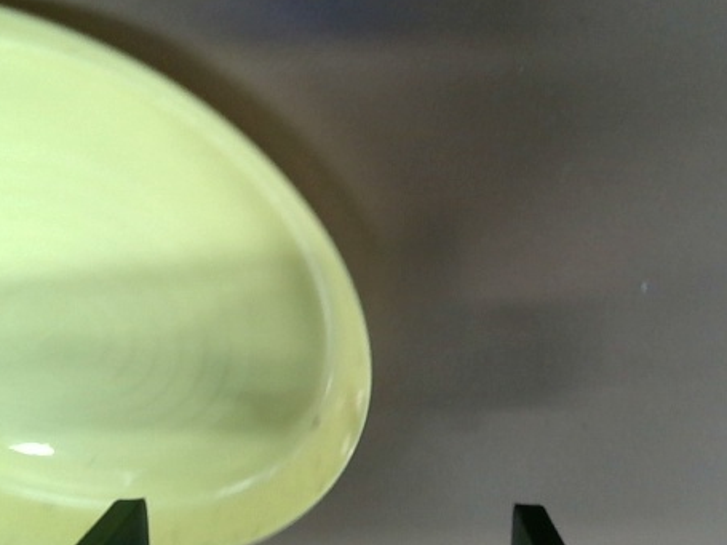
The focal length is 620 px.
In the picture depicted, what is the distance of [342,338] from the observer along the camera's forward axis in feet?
0.573

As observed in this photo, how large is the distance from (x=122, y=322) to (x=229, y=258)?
4.1 cm

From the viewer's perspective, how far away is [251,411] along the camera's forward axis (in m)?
0.196

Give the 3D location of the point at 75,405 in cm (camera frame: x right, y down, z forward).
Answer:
(-9.2, 4.2, 19.7)

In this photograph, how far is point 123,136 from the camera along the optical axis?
0.485ft

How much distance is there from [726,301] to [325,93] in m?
0.125

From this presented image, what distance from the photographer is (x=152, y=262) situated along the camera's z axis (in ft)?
0.548

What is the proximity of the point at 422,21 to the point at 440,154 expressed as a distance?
3.1 cm

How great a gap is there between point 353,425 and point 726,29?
5.50 inches

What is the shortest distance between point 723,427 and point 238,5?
0.191 meters

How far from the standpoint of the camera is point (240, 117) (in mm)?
148

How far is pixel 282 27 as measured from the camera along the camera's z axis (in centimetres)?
13.7

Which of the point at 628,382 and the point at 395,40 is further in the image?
the point at 628,382

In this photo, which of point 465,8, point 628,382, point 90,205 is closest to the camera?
point 465,8

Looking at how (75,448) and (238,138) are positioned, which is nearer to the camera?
(238,138)

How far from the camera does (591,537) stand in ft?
0.754

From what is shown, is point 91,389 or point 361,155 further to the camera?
point 91,389

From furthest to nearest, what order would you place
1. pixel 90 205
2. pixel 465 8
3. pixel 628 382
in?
pixel 628 382 → pixel 90 205 → pixel 465 8

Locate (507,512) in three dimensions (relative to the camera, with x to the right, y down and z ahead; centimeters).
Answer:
(5.3, 8.8, 22.3)

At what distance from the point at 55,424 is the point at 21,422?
1.1 centimetres

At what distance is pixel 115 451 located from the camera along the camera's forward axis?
0.208 meters

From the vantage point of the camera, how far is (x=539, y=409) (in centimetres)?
19.5

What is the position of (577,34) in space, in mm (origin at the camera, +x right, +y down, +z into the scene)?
(47, -52, 136)
